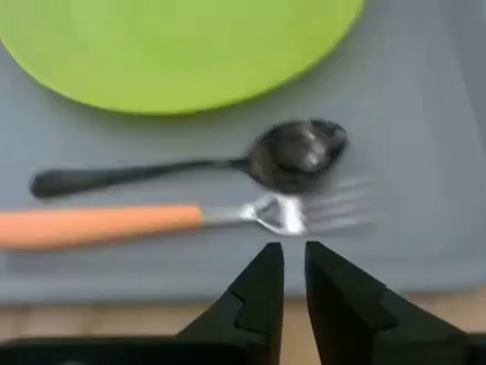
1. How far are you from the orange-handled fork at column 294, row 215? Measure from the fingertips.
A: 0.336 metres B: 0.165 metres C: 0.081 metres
C
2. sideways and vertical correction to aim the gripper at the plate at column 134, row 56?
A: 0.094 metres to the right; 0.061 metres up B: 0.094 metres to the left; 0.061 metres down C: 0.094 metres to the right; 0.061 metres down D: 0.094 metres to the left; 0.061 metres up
D
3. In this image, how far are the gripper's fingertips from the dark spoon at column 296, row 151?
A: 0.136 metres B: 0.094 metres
B
